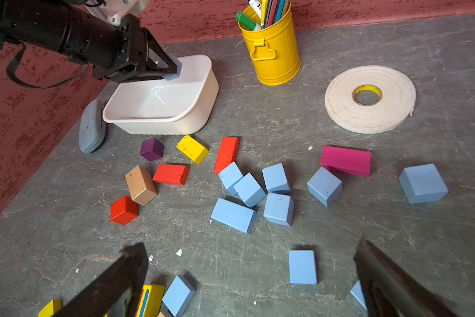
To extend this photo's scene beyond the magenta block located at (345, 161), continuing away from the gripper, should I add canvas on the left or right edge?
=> right
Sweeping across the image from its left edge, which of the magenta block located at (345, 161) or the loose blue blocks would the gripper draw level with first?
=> the loose blue blocks
